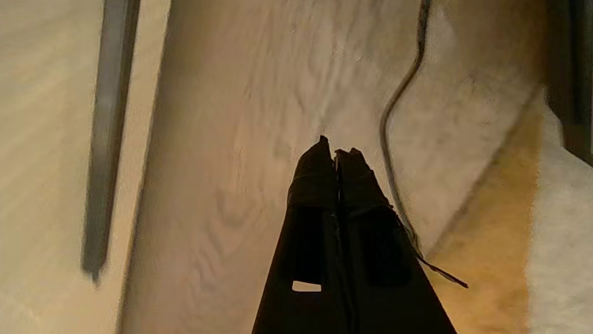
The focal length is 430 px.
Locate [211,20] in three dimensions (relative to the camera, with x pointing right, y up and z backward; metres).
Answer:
(-0.102, 0.176, -0.524)

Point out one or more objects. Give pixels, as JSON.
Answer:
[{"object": "thin cable", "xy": [395, 98]}]

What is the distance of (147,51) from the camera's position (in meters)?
0.39

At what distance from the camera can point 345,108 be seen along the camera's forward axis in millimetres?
573

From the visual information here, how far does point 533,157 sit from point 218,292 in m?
0.55

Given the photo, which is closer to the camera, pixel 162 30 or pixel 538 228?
pixel 162 30

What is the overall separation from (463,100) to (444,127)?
0.04 m

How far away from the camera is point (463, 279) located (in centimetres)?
69.8

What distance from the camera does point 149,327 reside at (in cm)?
83.3

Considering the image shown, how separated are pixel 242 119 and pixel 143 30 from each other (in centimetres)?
23.1

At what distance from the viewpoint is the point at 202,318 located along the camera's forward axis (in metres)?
0.81

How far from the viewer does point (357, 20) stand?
51.8 centimetres

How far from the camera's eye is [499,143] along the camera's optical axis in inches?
22.82

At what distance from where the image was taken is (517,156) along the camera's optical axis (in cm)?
58.6

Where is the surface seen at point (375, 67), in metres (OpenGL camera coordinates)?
(0.098, 0.124, -0.543)

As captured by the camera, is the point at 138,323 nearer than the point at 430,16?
No

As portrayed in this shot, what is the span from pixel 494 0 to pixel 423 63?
0.10 meters
